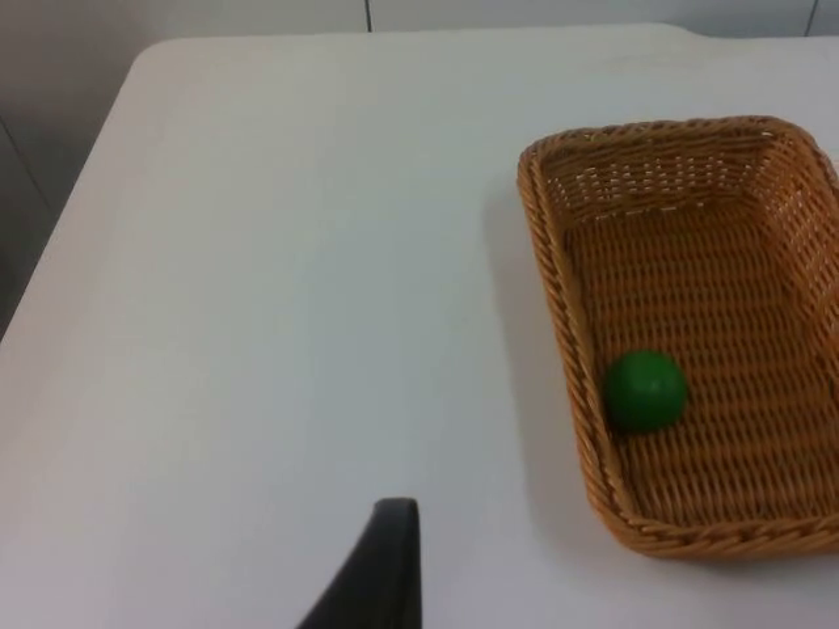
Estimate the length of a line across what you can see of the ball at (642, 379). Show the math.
True size ≈ 4.4 cm
Opposite edges: (637, 352), (653, 430)
Size in pixels = √((653 - 637)² + (430 - 352)²) = 80 px
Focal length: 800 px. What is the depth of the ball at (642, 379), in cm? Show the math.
Depth = focal length × true size / size in pixels = 800 × 4.4 / 80 = 44.0 cm
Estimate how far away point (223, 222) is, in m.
0.609
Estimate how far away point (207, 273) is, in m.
0.573
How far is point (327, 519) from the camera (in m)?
0.440
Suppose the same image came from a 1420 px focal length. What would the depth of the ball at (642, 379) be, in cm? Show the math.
Depth = focal length × true size / size in pixels = 1420 × 4.4 / 80 = 78.1 cm
